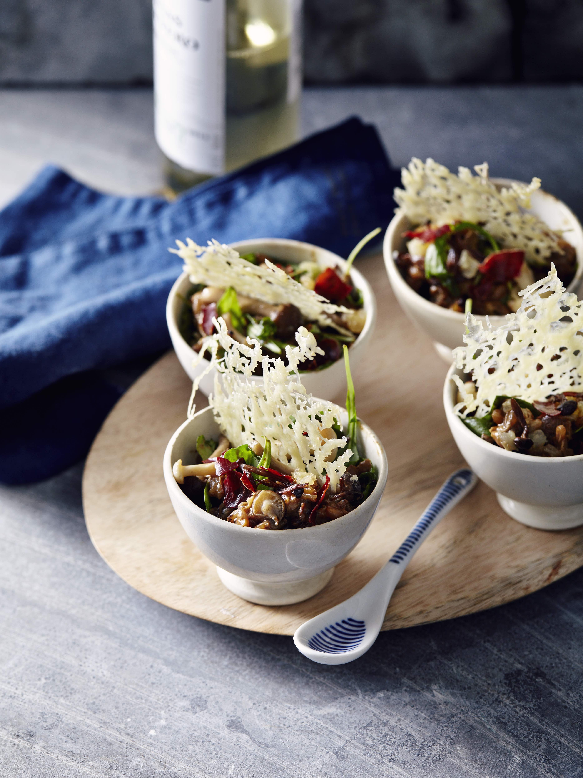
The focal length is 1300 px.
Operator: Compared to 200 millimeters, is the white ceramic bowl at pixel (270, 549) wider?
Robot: No
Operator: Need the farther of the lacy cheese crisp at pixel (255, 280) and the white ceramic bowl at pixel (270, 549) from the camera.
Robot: I think the lacy cheese crisp.
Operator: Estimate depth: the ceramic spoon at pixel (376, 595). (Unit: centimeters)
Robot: Somewhere near 58.0 centimeters.
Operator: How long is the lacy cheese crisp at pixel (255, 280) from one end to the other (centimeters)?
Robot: Somewhere around 9.7 centimeters.
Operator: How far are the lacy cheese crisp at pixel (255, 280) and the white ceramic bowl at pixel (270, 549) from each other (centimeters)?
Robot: 16.2 centimeters or so.
